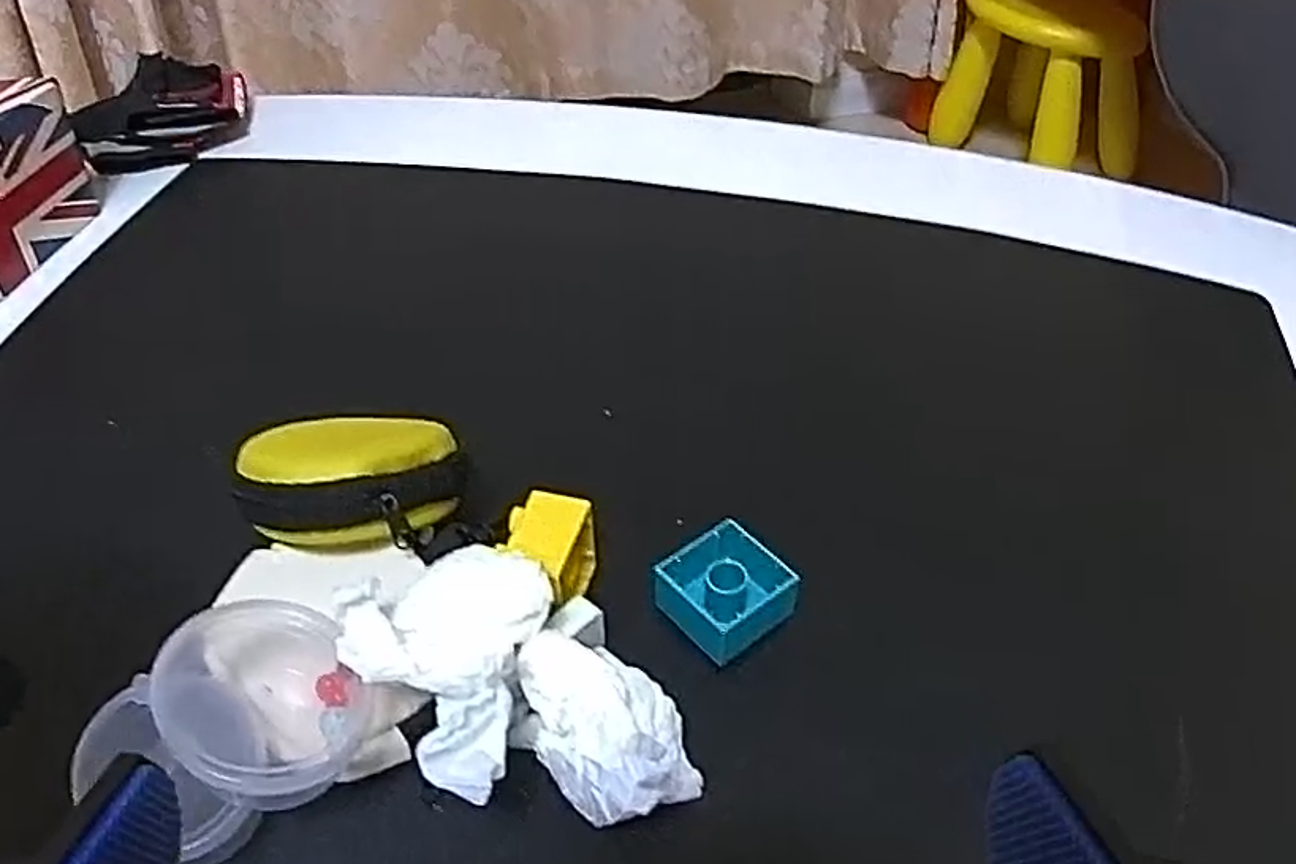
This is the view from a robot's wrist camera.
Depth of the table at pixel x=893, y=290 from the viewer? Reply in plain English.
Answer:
The estimated depth of the table from the camera is 425 mm.
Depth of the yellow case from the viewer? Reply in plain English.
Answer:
The estimated depth of the yellow case from the camera is 288 mm.
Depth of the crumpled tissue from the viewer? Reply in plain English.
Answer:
The estimated depth of the crumpled tissue from the camera is 246 mm.
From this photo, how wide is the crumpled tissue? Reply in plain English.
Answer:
The crumpled tissue has a width of 40 mm.
